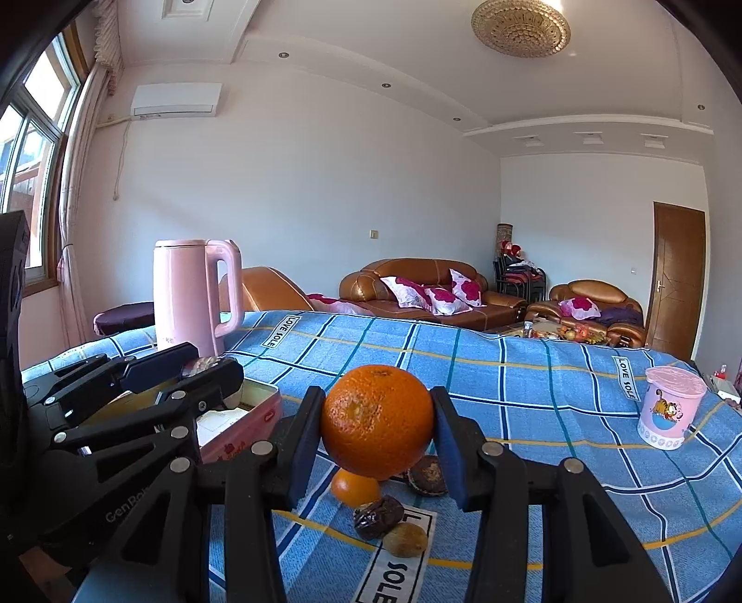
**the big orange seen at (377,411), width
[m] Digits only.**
0.041

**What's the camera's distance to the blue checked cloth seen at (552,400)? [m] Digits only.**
0.324

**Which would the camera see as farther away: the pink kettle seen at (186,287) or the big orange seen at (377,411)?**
pink kettle

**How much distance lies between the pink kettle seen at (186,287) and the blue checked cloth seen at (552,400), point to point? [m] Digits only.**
0.585

